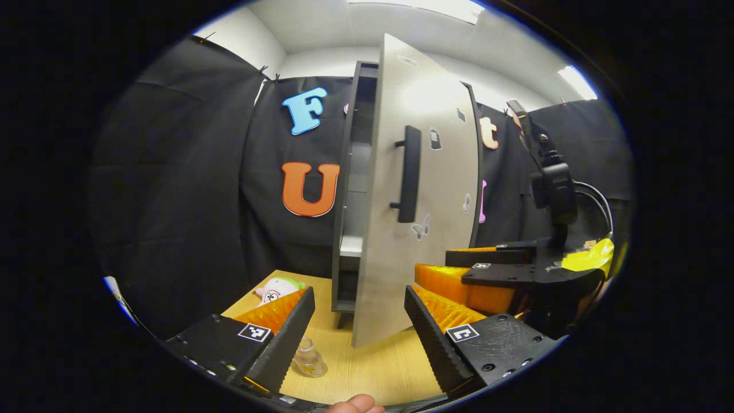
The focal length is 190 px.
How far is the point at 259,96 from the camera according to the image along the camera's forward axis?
0.781 metres

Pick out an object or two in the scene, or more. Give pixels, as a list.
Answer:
- small clear bottle [308, 358]
- grey cabinet door [424, 240]

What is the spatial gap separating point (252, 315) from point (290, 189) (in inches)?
32.20

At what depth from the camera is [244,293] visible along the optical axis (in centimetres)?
77.2

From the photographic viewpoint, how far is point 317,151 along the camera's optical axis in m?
0.831

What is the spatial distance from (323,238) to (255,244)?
1.295 ft

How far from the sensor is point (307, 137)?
829 mm

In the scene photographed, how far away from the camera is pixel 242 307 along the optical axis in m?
0.443

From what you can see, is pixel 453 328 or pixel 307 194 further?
pixel 307 194

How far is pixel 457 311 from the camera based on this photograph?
0.298ft

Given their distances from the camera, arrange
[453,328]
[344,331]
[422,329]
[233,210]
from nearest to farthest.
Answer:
[453,328] → [422,329] → [344,331] → [233,210]

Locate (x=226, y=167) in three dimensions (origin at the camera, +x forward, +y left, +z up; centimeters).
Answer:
(67.2, 66.6, 23.0)

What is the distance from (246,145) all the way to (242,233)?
1.776 ft

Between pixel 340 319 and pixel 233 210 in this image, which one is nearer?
pixel 340 319

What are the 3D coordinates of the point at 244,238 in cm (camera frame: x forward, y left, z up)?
(81.8, 64.6, -17.5)

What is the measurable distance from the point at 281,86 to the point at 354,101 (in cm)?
86.2

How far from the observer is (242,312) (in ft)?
1.360

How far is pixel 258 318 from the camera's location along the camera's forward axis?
0.080m
